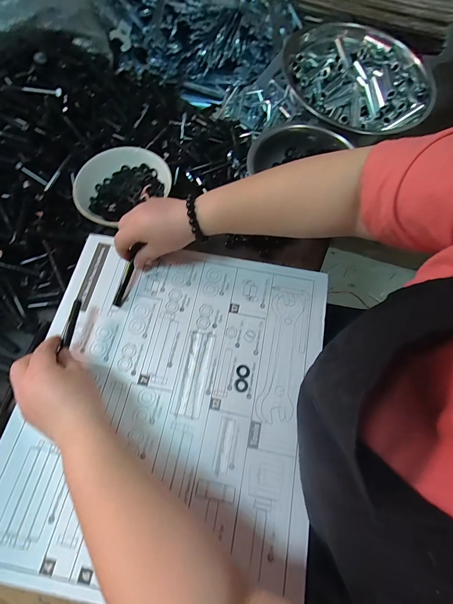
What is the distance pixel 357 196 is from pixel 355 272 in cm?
100.8

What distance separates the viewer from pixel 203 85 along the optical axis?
0.602m

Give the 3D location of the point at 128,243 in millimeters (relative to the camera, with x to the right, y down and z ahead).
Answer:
(-117, -71, 371)

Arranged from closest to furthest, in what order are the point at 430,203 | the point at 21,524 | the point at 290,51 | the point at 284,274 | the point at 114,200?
the point at 430,203, the point at 21,524, the point at 284,274, the point at 114,200, the point at 290,51

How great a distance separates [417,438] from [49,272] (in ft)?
1.494

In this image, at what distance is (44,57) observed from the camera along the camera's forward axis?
0.452m

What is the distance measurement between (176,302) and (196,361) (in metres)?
0.081

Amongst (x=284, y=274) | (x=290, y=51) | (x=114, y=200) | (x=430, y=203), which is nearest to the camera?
(x=430, y=203)

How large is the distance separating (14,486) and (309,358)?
34.2 centimetres

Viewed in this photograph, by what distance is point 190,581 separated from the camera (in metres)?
0.207

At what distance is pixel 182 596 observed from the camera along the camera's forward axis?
200 millimetres

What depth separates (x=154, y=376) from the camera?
363mm

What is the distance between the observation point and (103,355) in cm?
37.1

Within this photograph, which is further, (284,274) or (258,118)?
(258,118)

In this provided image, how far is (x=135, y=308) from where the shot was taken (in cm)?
39.6

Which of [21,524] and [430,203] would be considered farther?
[21,524]

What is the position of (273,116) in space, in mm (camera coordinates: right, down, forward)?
(82, -325, 542)

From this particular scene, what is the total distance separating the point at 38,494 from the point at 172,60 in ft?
2.320

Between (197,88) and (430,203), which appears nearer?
(430,203)

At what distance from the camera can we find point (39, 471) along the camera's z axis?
0.320 meters

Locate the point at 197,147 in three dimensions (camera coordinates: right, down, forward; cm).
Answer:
(-4.6, -24.4, 48.8)

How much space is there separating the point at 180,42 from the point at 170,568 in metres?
0.775

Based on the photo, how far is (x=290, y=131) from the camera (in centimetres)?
49.3
